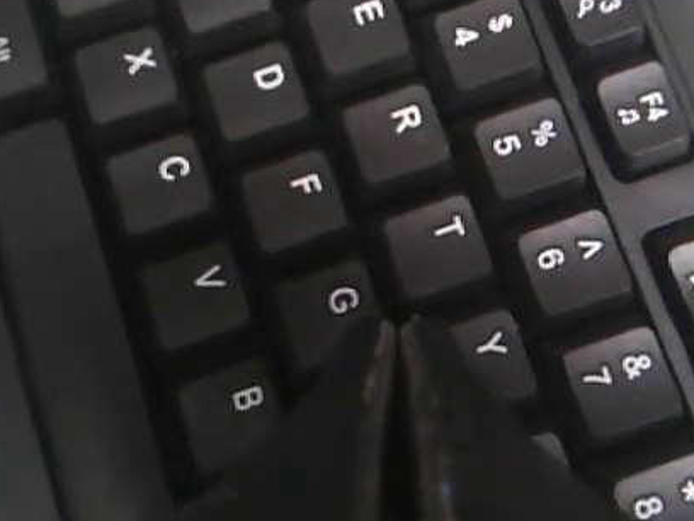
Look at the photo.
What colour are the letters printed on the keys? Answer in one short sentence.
The letters are white.
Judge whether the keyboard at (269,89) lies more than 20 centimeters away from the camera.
No.
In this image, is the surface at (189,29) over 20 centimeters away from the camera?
No.
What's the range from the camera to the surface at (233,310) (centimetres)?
13.2
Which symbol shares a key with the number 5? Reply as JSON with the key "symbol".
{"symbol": "%"}
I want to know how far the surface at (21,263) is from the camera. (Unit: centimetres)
13.7
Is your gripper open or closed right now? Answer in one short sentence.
My gripper is closed or very nearly closed, with its fingertips almost touching.
